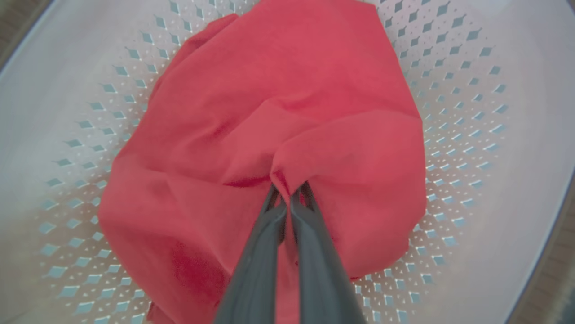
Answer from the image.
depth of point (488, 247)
Roughly 10.2 centimetres.
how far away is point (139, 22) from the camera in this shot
The camera is 12.0 centimetres from point (139, 22).
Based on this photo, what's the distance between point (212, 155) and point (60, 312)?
The distance is about 11.9 centimetres.
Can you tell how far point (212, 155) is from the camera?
Maybe 15.8 centimetres.
